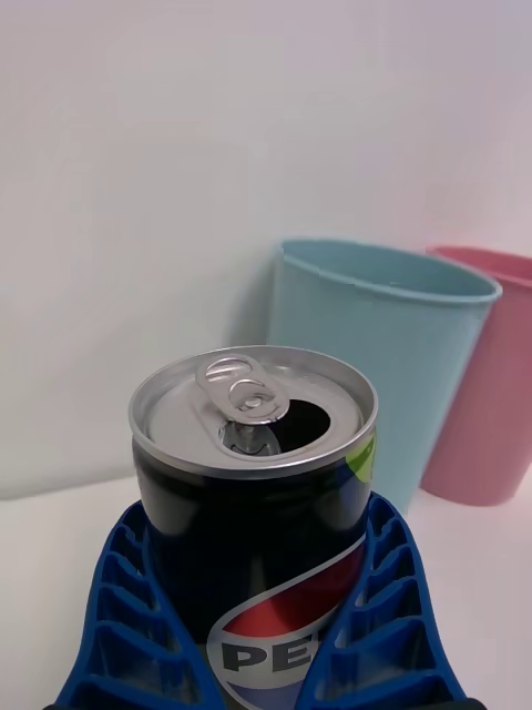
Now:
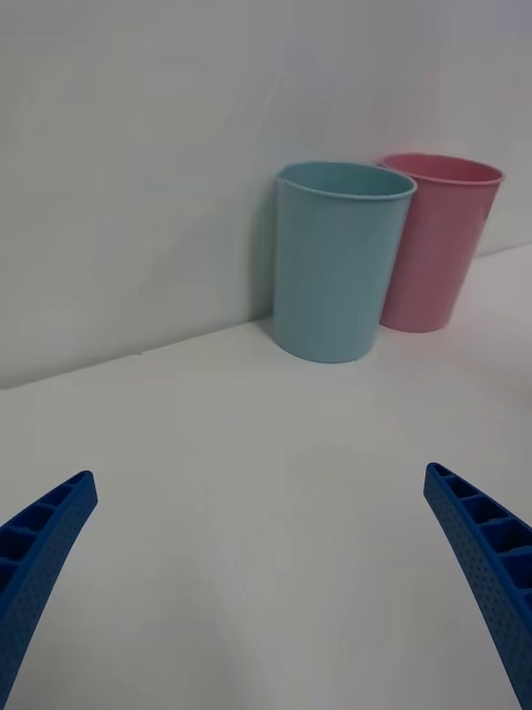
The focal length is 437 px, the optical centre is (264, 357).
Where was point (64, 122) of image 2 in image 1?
out of view
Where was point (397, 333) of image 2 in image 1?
[438, 501]
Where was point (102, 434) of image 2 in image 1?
out of view
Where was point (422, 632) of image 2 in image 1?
out of view
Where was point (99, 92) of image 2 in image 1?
out of view
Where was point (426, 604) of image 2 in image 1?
out of view
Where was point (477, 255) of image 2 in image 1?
out of view
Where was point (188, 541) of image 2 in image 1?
out of view
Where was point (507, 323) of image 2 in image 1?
out of view
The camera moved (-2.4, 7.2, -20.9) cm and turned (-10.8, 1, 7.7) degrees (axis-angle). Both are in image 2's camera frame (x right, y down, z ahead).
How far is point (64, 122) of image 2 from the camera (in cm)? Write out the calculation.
Same point in image 1: out of view, so can't triangulate
Depth ≈ 41.4 cm
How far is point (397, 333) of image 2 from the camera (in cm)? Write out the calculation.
Same point in image 1: (438, 501)
Lens distortion: small
Corrected for the turn = (438, 501) rotated by (10.8, -1, -7.7) degrees = (434, 391)
Disparity in y = 391 - 333 = 58 px
Pixels from centre = 391 - 357 = 34 px
Depth = (focal length * move down - pixels from centre * move ahead) / disparity = (437 * 7.2 - 34 * (-20.9)) / 58 = (3146.4 - (-710.6)) / 58 = 3857 / 58 = 66.5 cm
